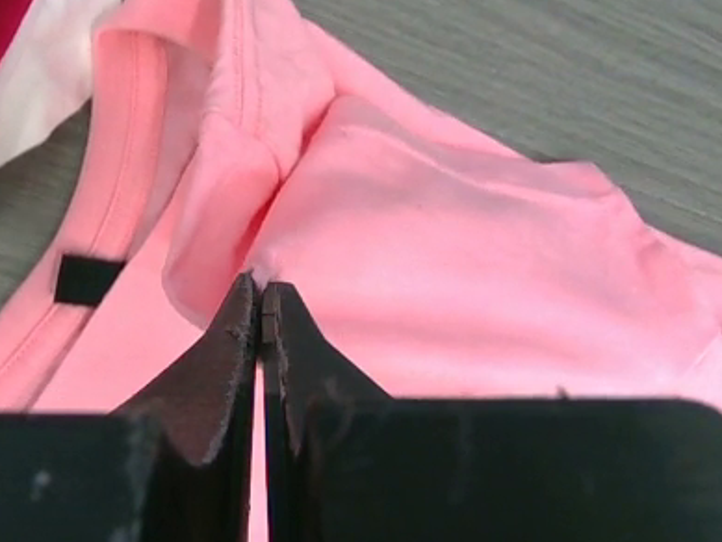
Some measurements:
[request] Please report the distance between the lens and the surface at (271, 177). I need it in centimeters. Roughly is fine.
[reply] around 22 cm
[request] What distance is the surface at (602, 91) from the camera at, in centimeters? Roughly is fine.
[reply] around 30 cm
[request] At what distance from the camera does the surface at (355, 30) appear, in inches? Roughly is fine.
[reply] around 10 in
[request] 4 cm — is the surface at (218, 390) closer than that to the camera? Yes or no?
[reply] no
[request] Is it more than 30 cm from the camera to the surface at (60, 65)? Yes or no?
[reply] no
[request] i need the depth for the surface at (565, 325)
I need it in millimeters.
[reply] around 283 mm
